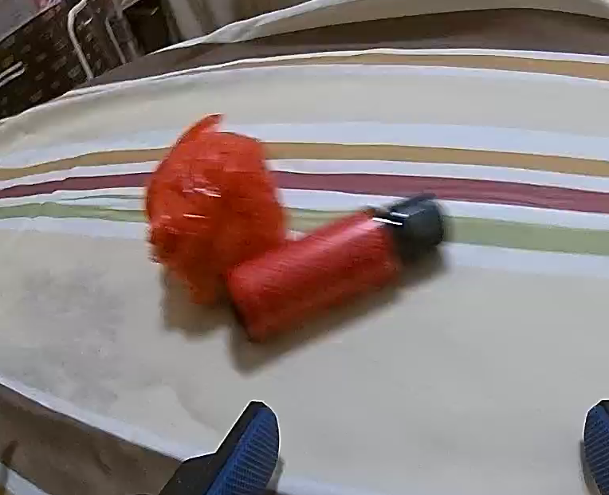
1. At which pixel can you see the red cylindrical bottle, and how far away, in mm? It may not be in the frame, in which case answer n/a.
(313,276), 141 mm
2. distance from camera to pixel (300,210)? (in mm) Roughly is fine.
189
3. Tell me: pixel (38,334) or pixel (33,233), which is nearer the camera?
pixel (38,334)
